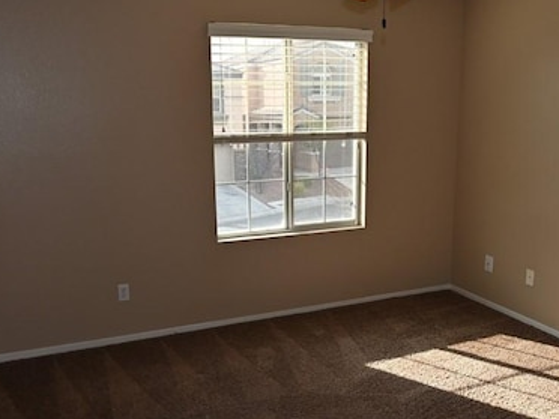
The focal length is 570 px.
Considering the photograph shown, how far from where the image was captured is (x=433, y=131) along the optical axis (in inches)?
184

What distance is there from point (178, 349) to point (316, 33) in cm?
241

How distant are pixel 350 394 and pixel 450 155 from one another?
94.0 inches

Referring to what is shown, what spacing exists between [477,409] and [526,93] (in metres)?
2.27

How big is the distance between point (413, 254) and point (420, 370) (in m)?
1.46

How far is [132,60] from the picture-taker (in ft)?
12.1

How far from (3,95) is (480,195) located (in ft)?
11.6

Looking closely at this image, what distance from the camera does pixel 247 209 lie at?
4251 mm

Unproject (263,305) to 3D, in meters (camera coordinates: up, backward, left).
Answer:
(-0.73, -4.33, 0.12)

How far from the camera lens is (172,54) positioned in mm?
3767

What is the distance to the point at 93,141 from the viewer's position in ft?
12.1

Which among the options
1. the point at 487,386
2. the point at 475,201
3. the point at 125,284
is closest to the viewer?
the point at 487,386

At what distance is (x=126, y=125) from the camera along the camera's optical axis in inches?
147

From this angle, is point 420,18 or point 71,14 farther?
point 420,18

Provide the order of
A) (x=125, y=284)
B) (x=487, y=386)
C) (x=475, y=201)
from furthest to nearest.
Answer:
1. (x=475, y=201)
2. (x=125, y=284)
3. (x=487, y=386)

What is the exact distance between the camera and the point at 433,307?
457cm

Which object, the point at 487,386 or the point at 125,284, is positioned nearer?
the point at 487,386

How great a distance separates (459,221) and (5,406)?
3618mm

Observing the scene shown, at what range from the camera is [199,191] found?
398 cm

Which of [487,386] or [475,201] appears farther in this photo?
[475,201]

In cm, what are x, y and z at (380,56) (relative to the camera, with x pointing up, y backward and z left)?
(117, -435, -78)

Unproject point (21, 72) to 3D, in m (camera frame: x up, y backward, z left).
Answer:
(0.82, -3.47, 1.55)

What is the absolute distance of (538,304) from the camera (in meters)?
4.11
